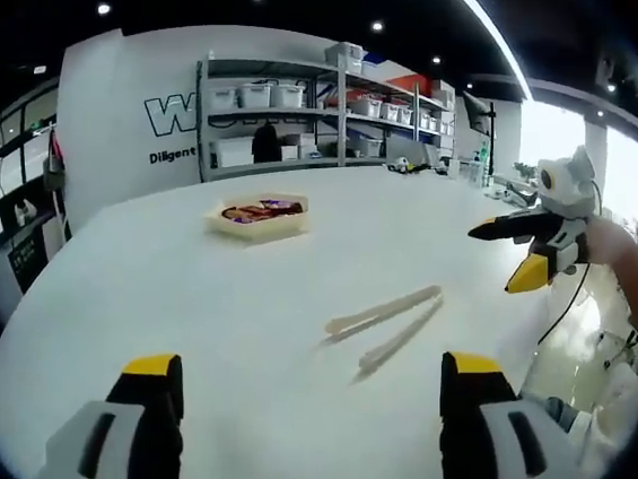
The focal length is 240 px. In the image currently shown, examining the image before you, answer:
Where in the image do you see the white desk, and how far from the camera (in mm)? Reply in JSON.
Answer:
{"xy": [168, 308], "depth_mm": 223}

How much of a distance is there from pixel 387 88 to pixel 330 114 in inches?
48.19

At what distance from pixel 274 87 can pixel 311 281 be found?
7.607 ft

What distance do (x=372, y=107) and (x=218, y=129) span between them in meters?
1.910

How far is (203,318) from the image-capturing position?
21.7cm

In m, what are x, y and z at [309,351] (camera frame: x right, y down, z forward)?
(-0.007, 0.095, 0.186)

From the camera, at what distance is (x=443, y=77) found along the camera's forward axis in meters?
3.616

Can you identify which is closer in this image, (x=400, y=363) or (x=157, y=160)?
(x=400, y=363)

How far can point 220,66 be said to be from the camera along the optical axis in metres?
1.757

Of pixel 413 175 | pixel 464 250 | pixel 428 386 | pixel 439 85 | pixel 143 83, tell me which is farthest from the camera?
pixel 439 85

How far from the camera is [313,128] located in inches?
110.03

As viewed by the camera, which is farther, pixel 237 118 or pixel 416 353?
pixel 237 118

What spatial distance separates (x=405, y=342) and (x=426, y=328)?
0.032 m

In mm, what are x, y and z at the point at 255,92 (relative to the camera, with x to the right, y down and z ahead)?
(-573, -1394, 1875)

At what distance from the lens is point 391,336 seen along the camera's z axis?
20.1 centimetres

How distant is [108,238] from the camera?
421mm

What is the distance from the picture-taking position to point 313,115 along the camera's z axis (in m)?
2.564

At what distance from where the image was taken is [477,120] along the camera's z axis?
5.164ft
